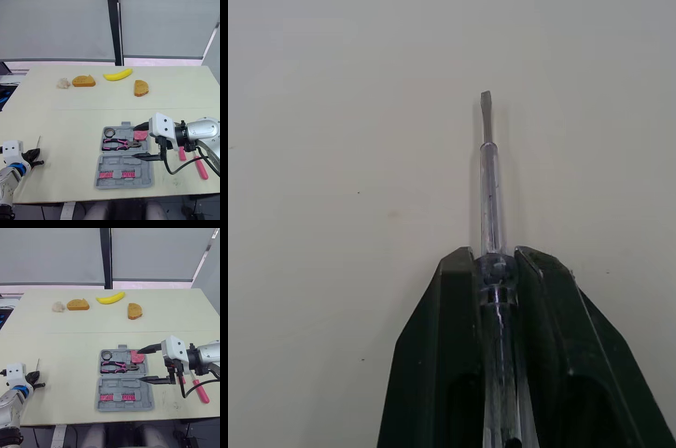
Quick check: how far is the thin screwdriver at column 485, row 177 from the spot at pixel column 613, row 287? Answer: 48 mm.
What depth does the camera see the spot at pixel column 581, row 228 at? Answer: 108 mm.
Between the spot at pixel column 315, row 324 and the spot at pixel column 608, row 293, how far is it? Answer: 79 mm.
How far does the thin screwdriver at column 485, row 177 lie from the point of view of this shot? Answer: 110 mm.
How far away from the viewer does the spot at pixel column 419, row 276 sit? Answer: 102 mm.
